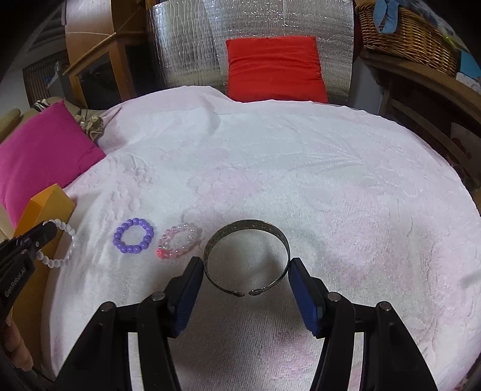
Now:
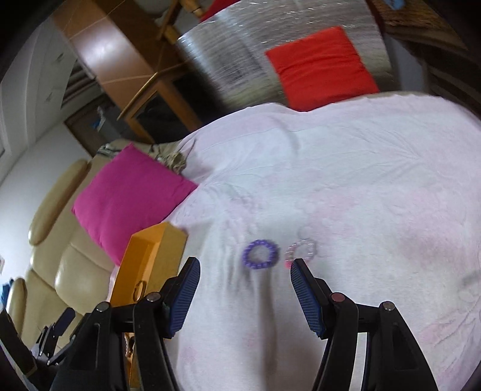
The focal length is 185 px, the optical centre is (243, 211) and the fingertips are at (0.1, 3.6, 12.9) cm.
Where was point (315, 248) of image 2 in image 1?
[197, 237]
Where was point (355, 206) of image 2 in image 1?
[262, 192]
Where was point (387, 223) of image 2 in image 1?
[303, 218]
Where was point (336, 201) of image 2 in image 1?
[238, 184]
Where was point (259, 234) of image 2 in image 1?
[140, 212]
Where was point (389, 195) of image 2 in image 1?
[311, 186]
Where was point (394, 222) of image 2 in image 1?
[314, 219]
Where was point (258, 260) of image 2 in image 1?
[129, 243]
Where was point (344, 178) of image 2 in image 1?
[256, 161]
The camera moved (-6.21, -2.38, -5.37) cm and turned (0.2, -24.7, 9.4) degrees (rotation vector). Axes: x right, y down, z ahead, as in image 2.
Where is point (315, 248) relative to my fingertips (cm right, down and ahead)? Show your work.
Match in image 1: (197, 237)
Lens distortion: too large to triangulate
Depth by eye ≈ 24.2 cm
Right of the camera ≈ 10.0 cm
Down from the camera ≈ 5.2 cm
From the fingertips = (right, down, depth) - fingertips = (10.0, 5.2, 24.2) - (0.1, 3.6, 12.9) = (9.9, 1.6, 11.3) cm
Between the fingers? no
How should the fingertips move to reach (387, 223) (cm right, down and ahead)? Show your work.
Match in image 1: (303, 218)
Lens distortion: too large to triangulate
Depth by eye ≈ 19.5 cm
Right of the camera ≈ 19.4 cm
Down from the camera ≈ 1.5 cm
From the fingertips = (right, down, depth) - fingertips = (19.4, 1.5, 19.5) - (0.1, 3.6, 12.9) = (19.3, -2.1, 6.6) cm
Between the fingers? no
